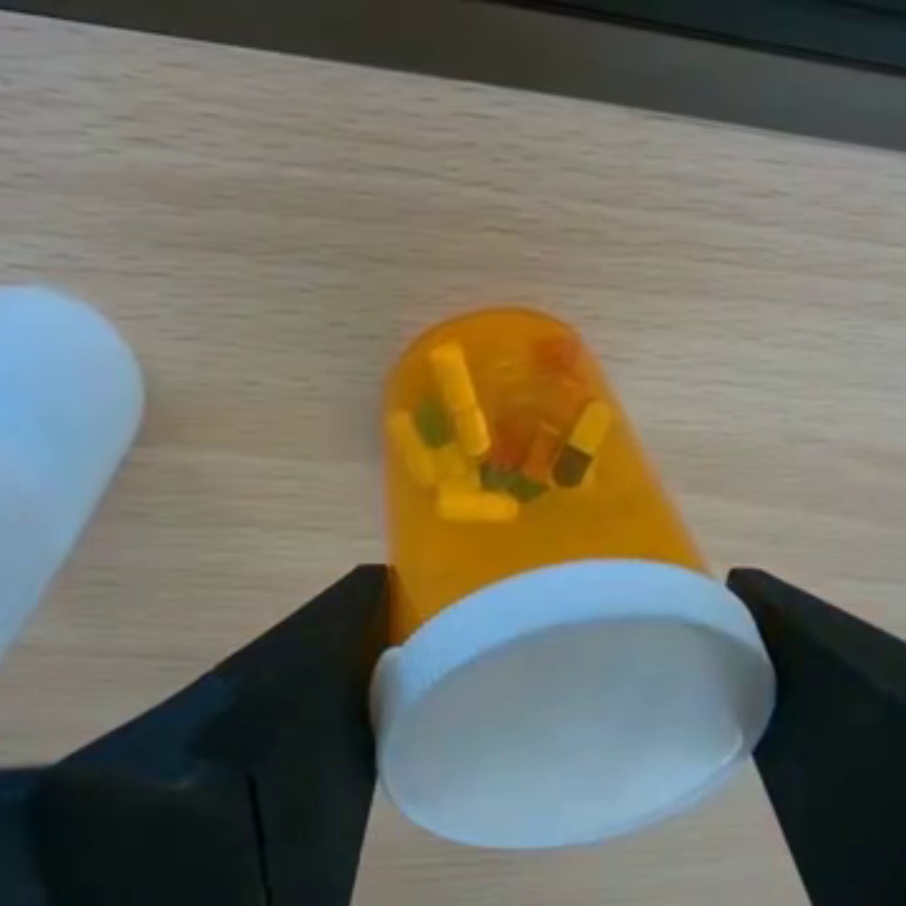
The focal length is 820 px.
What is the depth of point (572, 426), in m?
0.102
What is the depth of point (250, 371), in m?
0.134
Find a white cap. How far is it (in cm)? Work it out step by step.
Location: (572, 700)
Edge pixels: (378, 759), (763, 649)
Apparent size = √((763 - 378)² + (759 - 649)²) = 400 px
Real size ≈ 4.0 cm
Depth = focal length × real size / apparent size = 820 × 4.0 / 400 = 8.2 cm
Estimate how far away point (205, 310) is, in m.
0.128
